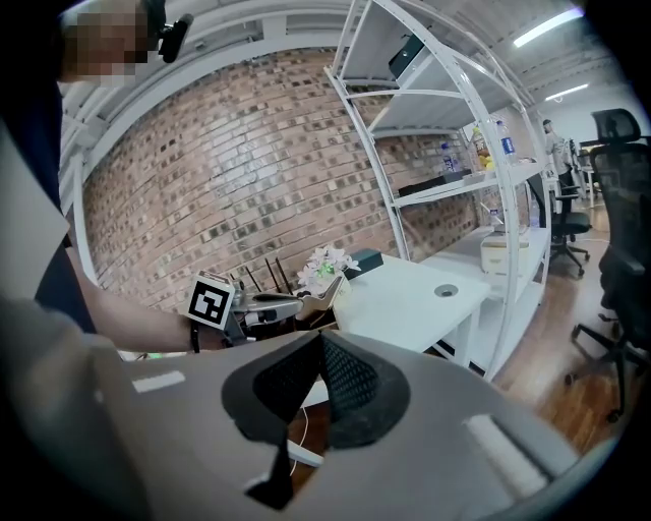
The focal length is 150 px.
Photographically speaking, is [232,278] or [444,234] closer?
[232,278]

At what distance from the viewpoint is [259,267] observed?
2.462 ft

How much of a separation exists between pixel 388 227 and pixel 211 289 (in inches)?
33.26

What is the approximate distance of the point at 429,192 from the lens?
0.498 m

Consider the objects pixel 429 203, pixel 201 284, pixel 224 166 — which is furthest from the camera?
pixel 429 203

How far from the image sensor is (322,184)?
73.4cm

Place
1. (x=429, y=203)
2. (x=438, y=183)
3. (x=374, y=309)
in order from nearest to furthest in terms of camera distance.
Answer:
1. (x=374, y=309)
2. (x=438, y=183)
3. (x=429, y=203)

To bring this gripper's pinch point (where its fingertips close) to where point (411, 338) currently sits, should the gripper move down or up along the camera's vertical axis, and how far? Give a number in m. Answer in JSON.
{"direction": "down", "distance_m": 0.115}

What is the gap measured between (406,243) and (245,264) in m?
0.859

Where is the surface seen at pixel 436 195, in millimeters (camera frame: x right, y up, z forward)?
(411, 230, 469)

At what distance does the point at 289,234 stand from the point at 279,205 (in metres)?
0.155

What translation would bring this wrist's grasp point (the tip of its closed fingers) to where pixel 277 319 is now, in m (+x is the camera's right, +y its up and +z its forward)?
(-0.070, -0.045, 0.125)

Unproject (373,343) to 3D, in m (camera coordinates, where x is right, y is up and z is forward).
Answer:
(0.030, -0.053, 0.086)

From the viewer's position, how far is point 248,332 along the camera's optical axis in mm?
219

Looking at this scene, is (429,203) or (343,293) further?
(429,203)

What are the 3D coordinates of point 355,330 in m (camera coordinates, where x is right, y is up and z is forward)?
(0.079, -0.186, 0.372)

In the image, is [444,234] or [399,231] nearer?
[399,231]

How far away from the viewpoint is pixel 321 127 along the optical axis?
679 millimetres

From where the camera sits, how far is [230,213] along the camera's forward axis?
683 mm

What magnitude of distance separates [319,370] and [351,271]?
0.580 m

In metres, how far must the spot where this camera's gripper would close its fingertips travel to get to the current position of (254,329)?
0.172

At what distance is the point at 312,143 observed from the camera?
0.689 m

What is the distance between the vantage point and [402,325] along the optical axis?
32.2 centimetres

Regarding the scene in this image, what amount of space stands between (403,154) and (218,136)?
1.058 meters

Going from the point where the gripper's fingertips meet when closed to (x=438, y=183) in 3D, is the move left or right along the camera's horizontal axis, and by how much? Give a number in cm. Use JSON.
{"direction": "right", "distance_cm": 44.0}

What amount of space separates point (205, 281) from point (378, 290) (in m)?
0.481

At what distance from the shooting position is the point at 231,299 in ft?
0.604
